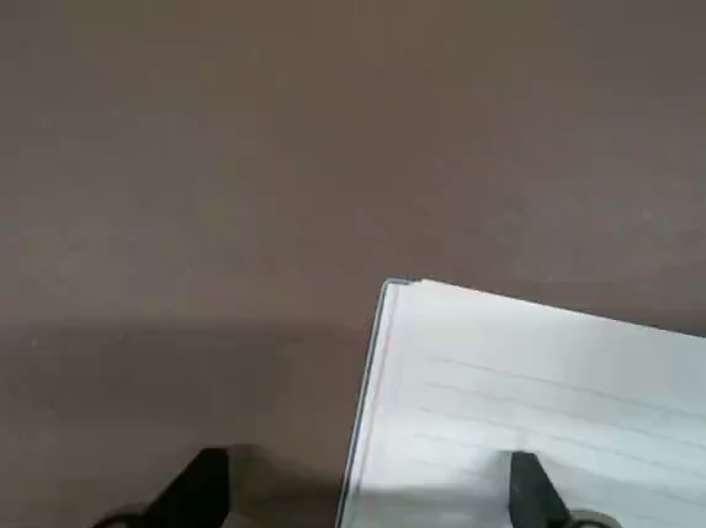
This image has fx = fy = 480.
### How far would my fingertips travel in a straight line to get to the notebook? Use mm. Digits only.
87

